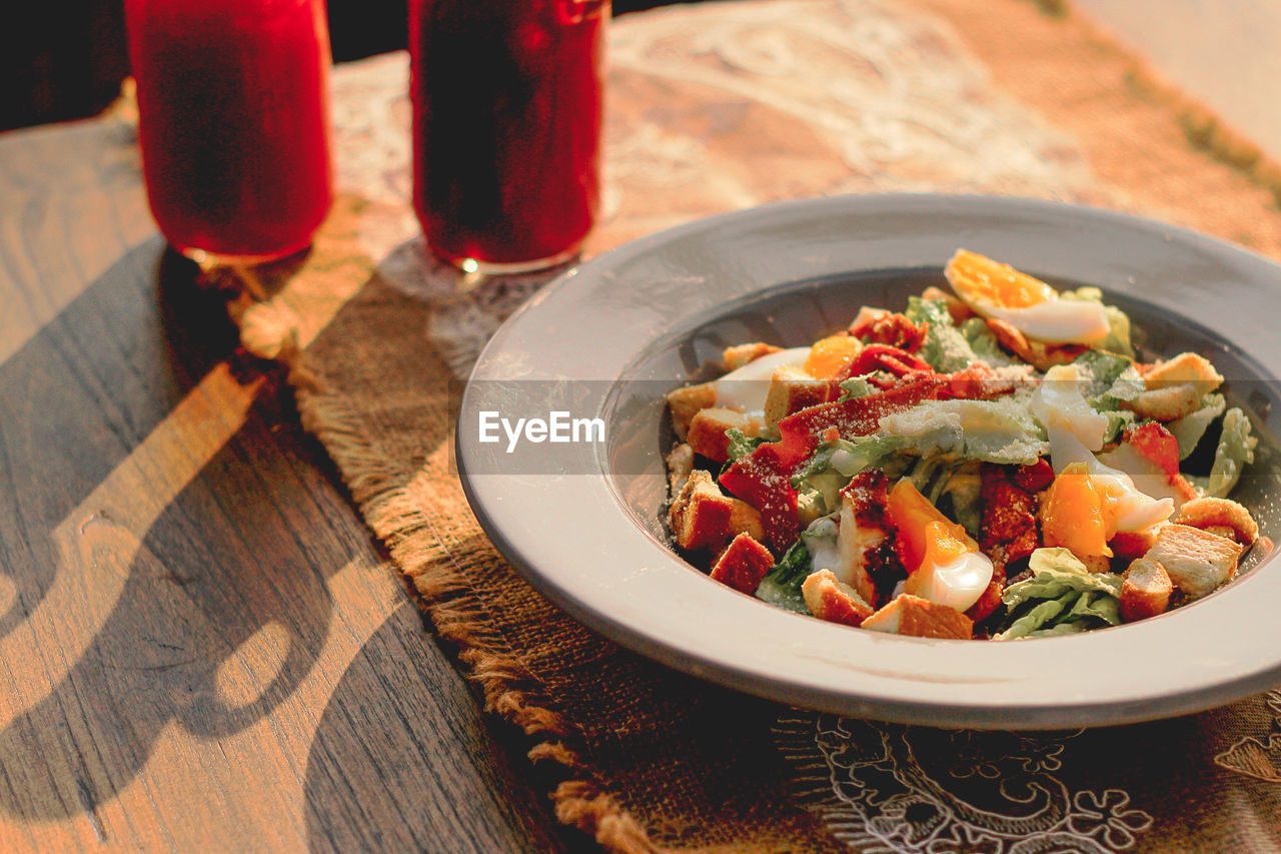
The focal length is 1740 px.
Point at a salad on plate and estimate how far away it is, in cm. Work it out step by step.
Location: (965, 466)
Opposite edges: (668, 466), (1252, 461)
Size in the image = sqrt((1252 - 668)**2 + (466 - 461)**2) = 584 px
Physical size ~ 16.8 cm
Depth = focal length * physical size / size in the image = 1740 * 16.8 / 584 = 50.1 cm
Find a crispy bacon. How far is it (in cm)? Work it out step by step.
Location: (802, 443)
Opposite edges: (744, 499), (941, 375)
Size in the image = sqrt((941 - 744)**2 + (499 - 375)**2) = 233 px
Physical size ~ 6.7 cm
Depth = focal length * physical size / size in the image = 1740 * 6.7 / 233 = 50.0 cm
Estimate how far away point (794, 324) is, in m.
0.59
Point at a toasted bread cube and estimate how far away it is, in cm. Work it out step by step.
Location: (920, 620)
Opposite edges: (866, 618), (973, 625)
Size in the image = sqrt((973 - 866)**2 + (625 - 618)**2) = 107 px
Physical size ~ 2.7 cm
Depth = focal length * physical size / size in the image = 1740 * 2.7 / 107 = 43.9 cm
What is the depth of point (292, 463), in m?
0.57
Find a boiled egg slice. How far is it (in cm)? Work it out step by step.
Location: (1024, 301)
Opposite edges: (945, 268), (1106, 336)
Size in the image = sqrt((1106 - 945)**2 + (336 - 268)**2) = 175 px
Physical size ~ 5.8 cm
Depth = focal length * physical size / size in the image = 1740 * 5.8 / 175 = 57.7 cm
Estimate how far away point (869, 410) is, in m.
0.50
